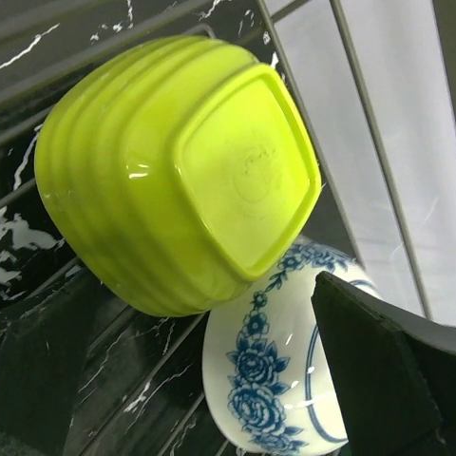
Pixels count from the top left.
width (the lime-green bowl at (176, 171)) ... 9.1 cm.
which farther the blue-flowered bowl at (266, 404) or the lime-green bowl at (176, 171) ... The blue-flowered bowl.
